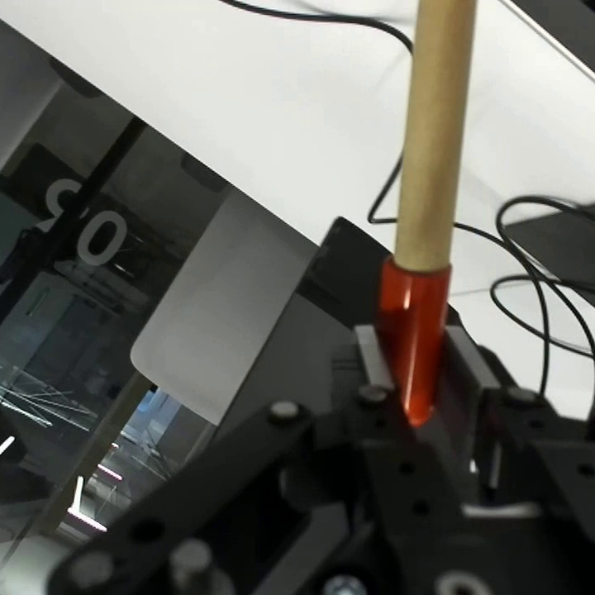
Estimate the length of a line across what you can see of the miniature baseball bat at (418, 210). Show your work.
Actual span ~ 1.4 cm
Edge pixels: (398, 209), (454, 214)
Apparent span = sqrt((454 - 398)**2 + (214 - 209)**2) = 56 px
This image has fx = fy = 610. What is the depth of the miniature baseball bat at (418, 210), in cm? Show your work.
Depth = focal length * actual span / apparent span = 610 * 1.4 / 56 = 15.2 cm
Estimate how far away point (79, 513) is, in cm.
502.5
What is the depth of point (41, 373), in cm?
486.4
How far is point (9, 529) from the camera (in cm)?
486.4
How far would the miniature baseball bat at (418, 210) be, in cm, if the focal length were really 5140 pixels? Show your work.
Depth = focal length * actual span / apparent span = 5140 * 1.4 / 56 = 128.5 cm
